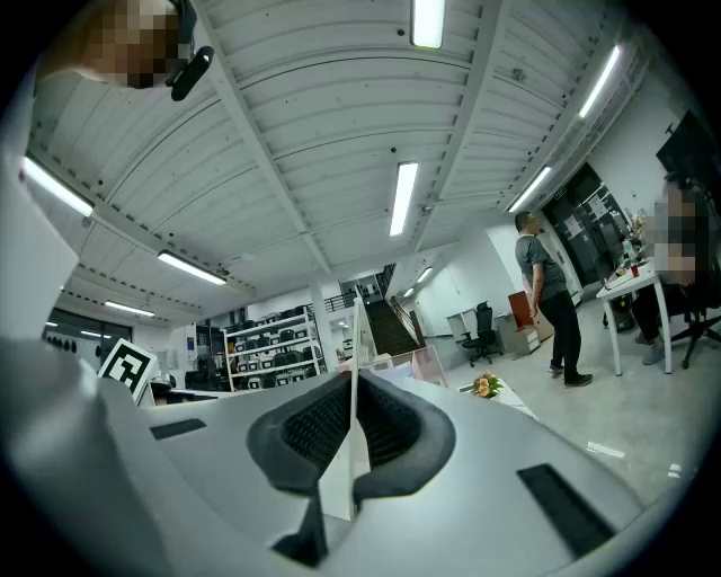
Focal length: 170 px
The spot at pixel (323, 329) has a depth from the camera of 11 feet.
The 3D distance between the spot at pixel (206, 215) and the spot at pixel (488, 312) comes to 15 feet.
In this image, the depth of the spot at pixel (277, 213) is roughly 7 feet.
